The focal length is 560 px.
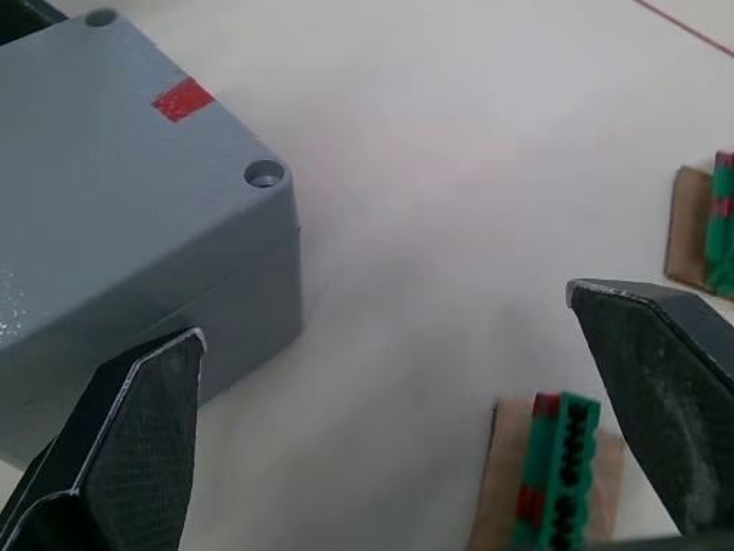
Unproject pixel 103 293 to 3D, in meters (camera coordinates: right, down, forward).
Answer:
(-0.039, 0.003, 0.080)

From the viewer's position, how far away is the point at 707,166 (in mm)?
188

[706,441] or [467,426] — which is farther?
[467,426]

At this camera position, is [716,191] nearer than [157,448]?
No

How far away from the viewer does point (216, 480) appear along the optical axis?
0.120m

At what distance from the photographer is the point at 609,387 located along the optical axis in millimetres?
95

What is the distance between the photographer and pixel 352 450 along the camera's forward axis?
12.9 cm

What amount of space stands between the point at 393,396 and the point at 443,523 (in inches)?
1.20

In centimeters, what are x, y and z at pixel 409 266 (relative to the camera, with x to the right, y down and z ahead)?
(1.1, -0.2, 15.5)

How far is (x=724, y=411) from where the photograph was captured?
0.065 m

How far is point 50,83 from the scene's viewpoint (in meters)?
0.103

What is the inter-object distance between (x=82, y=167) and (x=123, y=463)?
0.172 feet

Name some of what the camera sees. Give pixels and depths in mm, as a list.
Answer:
- green-brown block [559,476]: 111 mm
- lid [60,226]: 86 mm

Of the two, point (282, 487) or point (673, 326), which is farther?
point (282, 487)

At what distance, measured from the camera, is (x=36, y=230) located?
0.278ft

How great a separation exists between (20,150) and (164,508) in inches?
2.59

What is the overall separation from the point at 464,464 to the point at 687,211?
0.338ft

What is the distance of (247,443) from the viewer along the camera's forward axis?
0.410 ft
